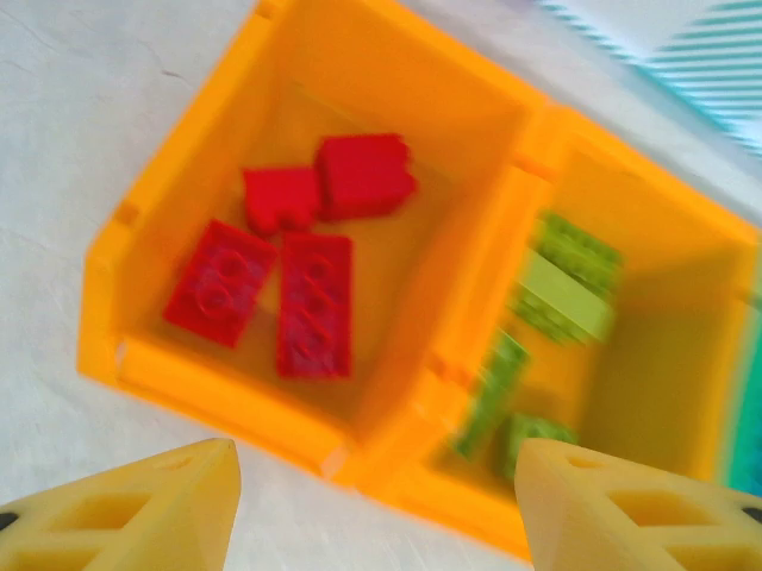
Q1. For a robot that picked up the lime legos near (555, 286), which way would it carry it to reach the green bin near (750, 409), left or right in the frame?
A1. right

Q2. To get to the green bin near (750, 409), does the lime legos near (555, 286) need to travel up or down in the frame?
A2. down

